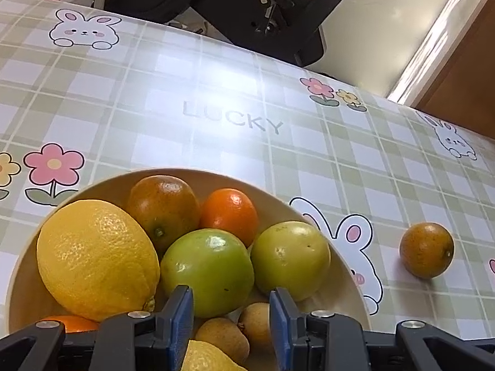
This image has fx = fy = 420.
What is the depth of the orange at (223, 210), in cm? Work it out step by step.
True size ≈ 3.5 cm
Opposite edges: (204, 203), (258, 225)
Size in the image = √((258 - 204)² + (225 - 203)²) = 58 px
Depth = focal length × true size / size in the image = 420 × 3.5 / 58 = 25.3 cm
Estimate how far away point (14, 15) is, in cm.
36.1
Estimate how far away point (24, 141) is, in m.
0.262
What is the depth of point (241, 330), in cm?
20.3
